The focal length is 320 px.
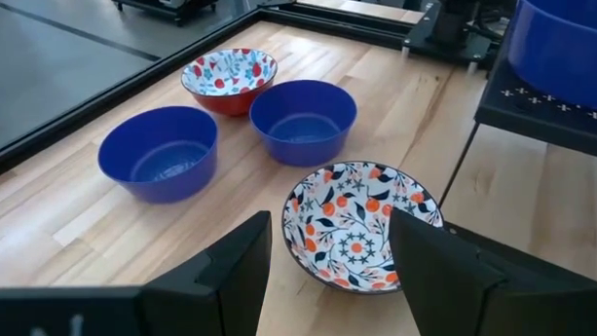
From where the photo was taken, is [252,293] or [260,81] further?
[260,81]

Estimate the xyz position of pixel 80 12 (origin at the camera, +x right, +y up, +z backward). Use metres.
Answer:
(-2.119, 1.514, -3.098)

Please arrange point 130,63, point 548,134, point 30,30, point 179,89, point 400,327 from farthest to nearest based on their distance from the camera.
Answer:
point 30,30 → point 130,63 → point 179,89 → point 400,327 → point 548,134

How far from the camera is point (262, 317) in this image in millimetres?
242

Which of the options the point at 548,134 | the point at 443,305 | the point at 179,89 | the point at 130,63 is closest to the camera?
the point at 443,305

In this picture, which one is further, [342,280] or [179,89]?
[179,89]

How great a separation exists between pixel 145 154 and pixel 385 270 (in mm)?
292

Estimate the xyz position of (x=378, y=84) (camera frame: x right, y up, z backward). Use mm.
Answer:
(119, 124, -467)

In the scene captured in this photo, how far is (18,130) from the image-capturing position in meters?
1.85

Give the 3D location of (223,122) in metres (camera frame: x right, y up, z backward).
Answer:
(-0.098, 0.060, -0.416)

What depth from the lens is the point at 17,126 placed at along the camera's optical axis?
6.155 ft

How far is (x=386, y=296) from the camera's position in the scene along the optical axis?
24.9 cm

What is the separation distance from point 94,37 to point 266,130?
120.12 inches

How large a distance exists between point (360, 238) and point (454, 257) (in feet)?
0.70

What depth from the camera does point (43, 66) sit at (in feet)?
7.77

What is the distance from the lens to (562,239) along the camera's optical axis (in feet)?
0.91

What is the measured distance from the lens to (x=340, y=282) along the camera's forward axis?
9.25 inches

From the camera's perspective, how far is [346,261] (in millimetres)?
262

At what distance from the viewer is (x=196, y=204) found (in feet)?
1.06

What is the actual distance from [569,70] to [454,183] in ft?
0.55

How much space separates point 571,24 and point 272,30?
528 millimetres

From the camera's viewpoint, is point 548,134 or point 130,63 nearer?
point 548,134

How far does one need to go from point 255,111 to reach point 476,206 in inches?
10.02
